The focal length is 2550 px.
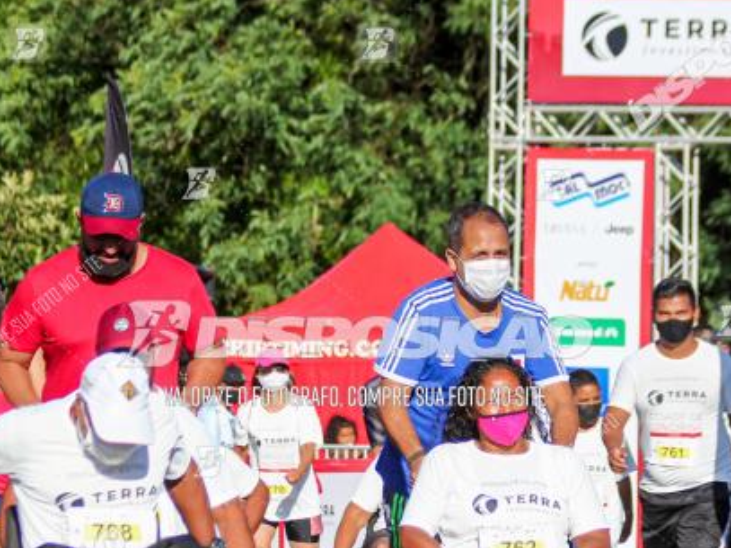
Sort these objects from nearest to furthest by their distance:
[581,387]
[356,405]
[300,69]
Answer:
[581,387] < [356,405] < [300,69]

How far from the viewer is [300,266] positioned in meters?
32.9

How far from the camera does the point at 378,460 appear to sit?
10.4 meters

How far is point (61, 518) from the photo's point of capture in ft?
26.6

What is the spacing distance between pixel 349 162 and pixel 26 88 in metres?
5.70

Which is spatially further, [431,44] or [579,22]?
[431,44]

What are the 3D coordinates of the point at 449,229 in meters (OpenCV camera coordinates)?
(0.34, -0.18, 10.40)

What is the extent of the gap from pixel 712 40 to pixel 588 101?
1.31 metres

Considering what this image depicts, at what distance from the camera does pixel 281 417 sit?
57.5 feet

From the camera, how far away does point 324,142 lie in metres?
32.5

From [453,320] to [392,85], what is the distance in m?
23.6

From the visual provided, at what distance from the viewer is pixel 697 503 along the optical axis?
13.2 meters

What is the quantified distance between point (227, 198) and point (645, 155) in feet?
36.6

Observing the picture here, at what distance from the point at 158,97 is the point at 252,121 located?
3.99 feet

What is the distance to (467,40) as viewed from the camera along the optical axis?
3297 centimetres

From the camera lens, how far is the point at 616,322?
914 inches

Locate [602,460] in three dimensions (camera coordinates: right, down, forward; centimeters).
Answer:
(159, 125, 1707)

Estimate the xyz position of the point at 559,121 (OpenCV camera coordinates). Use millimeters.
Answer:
(2161, -1699, 28527)

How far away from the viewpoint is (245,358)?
2065cm

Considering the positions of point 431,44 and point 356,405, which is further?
point 431,44

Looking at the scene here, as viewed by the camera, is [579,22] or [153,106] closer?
[579,22]

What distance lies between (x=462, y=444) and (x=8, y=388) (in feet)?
6.01

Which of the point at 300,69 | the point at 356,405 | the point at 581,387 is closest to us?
the point at 581,387
